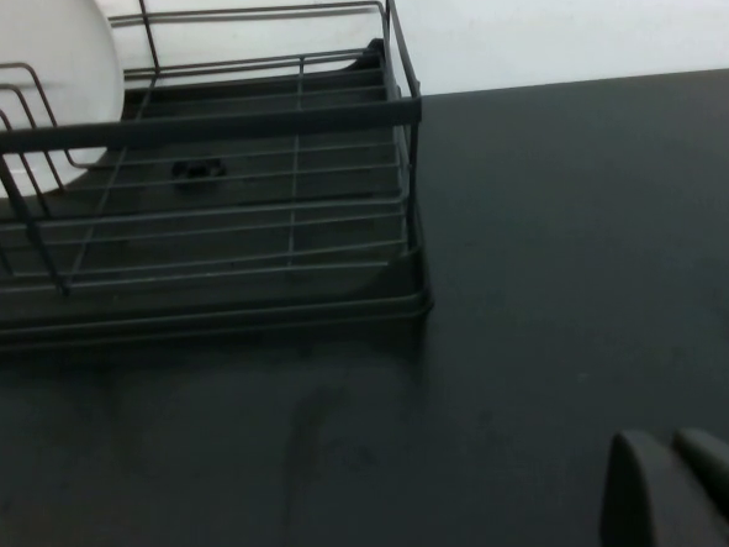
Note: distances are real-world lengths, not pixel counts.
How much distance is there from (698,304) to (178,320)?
0.288 metres

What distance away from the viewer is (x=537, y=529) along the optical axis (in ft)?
1.043

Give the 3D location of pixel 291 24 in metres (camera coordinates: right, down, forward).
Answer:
(-0.061, -0.209, 0.635)

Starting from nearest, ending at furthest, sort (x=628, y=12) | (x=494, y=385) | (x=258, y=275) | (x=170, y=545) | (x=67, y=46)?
(x=170, y=545) < (x=494, y=385) < (x=258, y=275) < (x=67, y=46) < (x=628, y=12)

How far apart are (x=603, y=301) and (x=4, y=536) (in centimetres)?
32.1

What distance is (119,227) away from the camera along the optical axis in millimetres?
488

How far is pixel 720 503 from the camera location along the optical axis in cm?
9.5

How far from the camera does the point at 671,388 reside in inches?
14.68

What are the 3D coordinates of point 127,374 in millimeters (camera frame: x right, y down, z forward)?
(-124, 53, 395)

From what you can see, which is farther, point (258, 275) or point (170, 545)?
point (258, 275)

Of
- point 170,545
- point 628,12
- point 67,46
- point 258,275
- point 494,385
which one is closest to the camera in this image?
point 170,545

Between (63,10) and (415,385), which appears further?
(63,10)

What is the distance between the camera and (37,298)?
0.428 meters

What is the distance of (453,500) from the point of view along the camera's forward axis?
330 millimetres

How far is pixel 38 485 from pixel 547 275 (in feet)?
0.950

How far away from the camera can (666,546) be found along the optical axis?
84 millimetres

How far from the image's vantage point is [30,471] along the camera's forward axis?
1.151 feet

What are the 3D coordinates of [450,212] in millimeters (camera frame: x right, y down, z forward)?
(57, -40, 491)

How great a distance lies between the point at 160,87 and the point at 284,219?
0.224 meters

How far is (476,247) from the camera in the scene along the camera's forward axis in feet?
1.521

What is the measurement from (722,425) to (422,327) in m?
0.154

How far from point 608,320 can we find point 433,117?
24.4cm

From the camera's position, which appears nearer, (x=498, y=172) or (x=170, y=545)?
(x=170, y=545)
